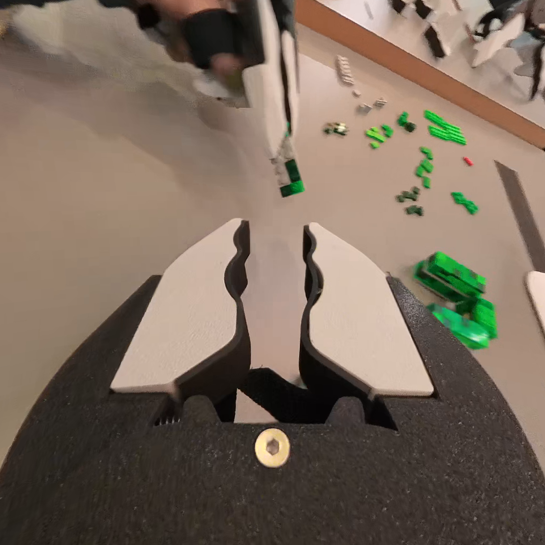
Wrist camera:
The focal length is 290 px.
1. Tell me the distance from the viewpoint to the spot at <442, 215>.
Around 32.6 cm.
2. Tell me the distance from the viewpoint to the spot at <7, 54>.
Around 19.5 cm.
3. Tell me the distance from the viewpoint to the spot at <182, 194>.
Around 21.3 cm.
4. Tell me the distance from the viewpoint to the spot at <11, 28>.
Around 20.2 cm.
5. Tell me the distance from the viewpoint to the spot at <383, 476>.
Around 4.9 cm.
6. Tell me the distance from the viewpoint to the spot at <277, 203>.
Around 24.3 cm.
